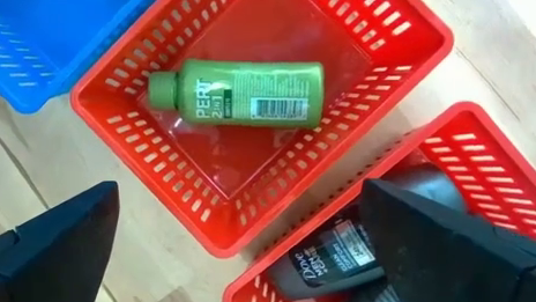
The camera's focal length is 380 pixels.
Measure longest side of the green bottle.
(A) 99 mm
(B) 155 mm
(C) 243 mm
Answer:
(A)
need width of the green bottle
(A) 11 mm
(B) 19 mm
(C) 34 mm
Answer:
(C)
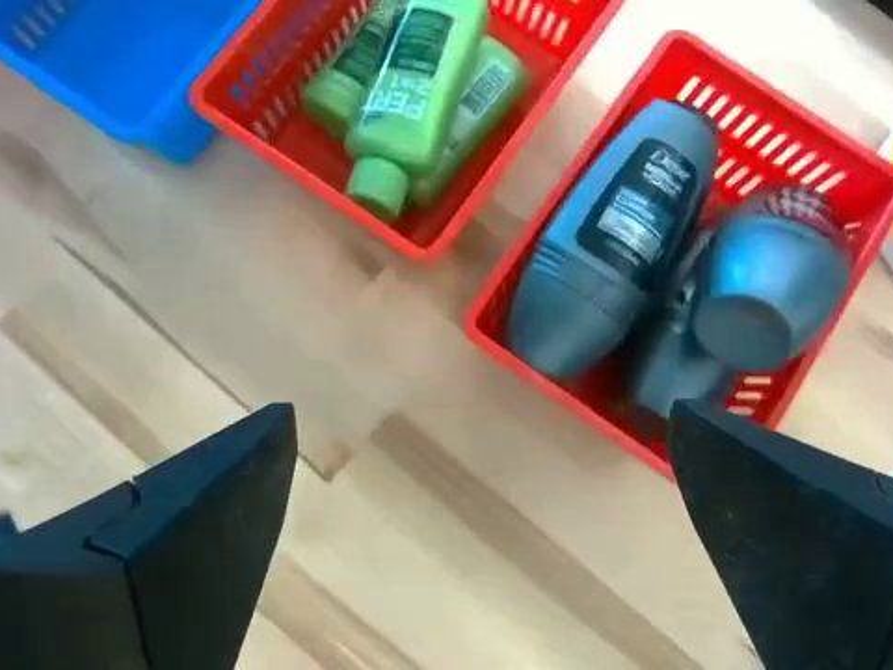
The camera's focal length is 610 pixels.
Measure longest side of the small grey-blue bottle @ [622, 222].
(A) 220 mm
(B) 109 mm
Answer:
(B)
need width of the small grey-blue bottle @ [622, 222]
(A) 45 mm
(B) 28 mm
Answer:
(A)
